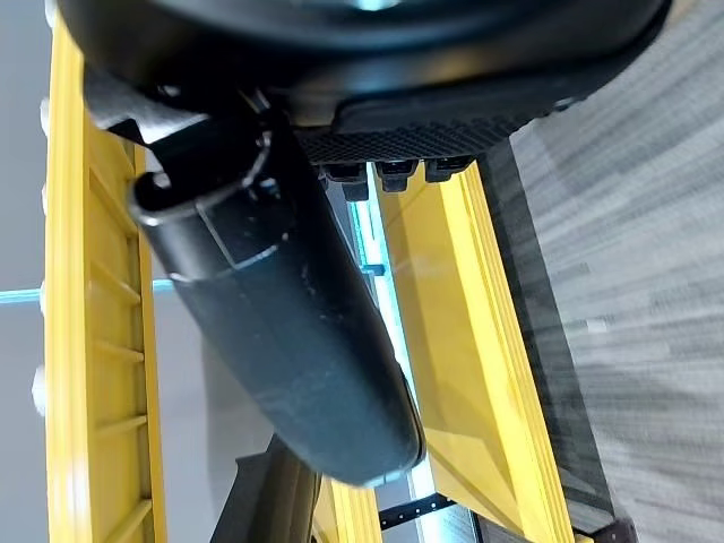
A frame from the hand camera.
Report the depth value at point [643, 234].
65.0 cm
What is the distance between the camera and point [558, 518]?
65.1 cm
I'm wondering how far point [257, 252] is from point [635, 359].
85.8 cm
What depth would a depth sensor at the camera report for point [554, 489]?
66.3 cm
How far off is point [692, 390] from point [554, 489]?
30.4 cm
